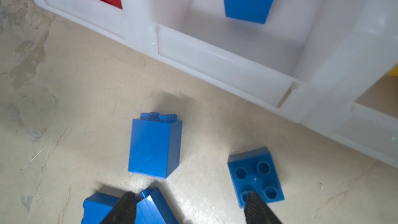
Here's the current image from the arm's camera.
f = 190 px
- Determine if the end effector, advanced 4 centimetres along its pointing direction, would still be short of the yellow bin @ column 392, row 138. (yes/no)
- no
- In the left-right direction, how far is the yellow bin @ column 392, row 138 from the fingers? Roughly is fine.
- 11 centimetres to the right
